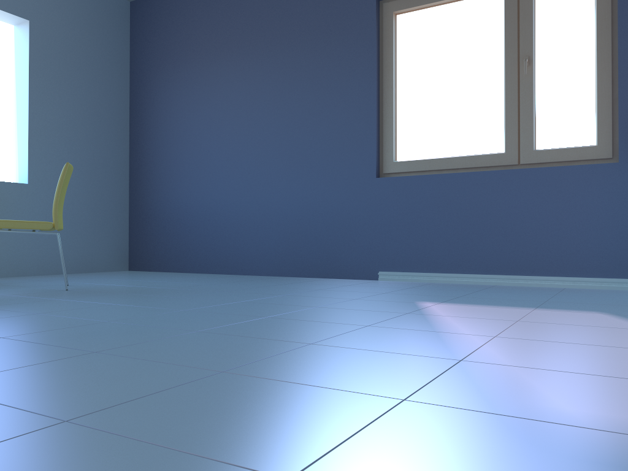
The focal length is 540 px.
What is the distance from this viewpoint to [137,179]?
4.98 metres

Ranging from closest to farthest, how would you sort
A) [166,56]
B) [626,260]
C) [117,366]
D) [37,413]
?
[37,413], [117,366], [626,260], [166,56]

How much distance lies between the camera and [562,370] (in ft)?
3.67

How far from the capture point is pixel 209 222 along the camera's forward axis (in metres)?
4.54

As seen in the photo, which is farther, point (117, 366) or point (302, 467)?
point (117, 366)

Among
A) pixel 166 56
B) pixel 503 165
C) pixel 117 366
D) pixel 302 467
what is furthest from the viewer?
pixel 166 56

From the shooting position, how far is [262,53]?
429cm

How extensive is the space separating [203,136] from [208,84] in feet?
1.42

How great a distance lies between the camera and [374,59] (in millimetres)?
3803

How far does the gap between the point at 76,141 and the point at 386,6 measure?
2731 mm

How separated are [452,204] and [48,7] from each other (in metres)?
3.53

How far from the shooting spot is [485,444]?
71cm

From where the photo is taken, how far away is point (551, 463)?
2.12 ft

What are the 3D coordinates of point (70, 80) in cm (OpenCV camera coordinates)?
(-202, -129, 452)

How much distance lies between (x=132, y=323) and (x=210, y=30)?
3.46 meters

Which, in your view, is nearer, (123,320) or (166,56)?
(123,320)

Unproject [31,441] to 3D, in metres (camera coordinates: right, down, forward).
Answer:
(-0.37, 0.27, 0.72)

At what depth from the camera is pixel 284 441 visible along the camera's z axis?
72cm

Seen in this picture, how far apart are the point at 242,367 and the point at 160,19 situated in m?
4.49

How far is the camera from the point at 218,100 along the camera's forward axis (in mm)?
4508

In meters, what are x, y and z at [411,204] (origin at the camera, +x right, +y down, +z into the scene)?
(0.66, -0.21, 3.65)

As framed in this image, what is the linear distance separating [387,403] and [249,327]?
2.83 ft
